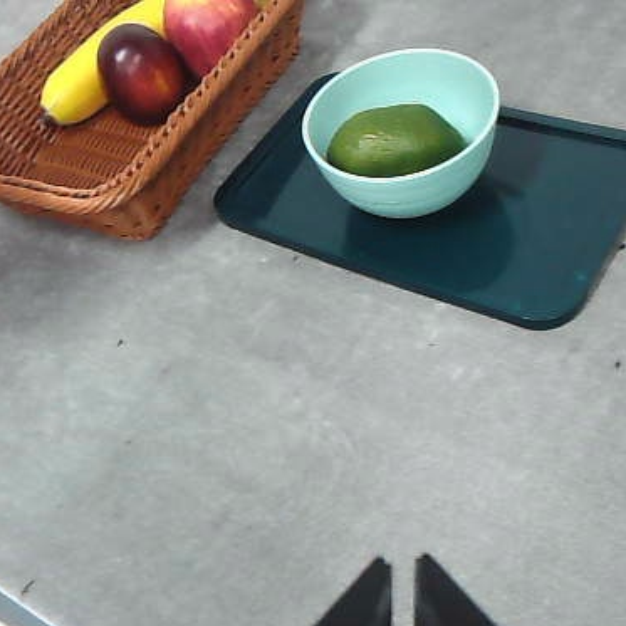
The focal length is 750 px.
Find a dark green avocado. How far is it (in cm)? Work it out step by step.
Location: (393, 140)
Endpoints: (328, 150), (457, 132)
Size in the image = √((457 - 328)² + (150 - 132)²) = 130 px
Real size ≈ 8.1 cm
Depth = focal length × real size / size in the image = 750 × 8.1 / 130 = 46.7 cm
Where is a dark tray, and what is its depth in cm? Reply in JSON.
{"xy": [552, 219], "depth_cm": 46.6}
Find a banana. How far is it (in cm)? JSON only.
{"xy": [93, 66], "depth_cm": 56.4}
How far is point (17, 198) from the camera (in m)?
0.48
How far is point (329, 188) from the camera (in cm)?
51.8
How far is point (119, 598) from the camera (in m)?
0.38
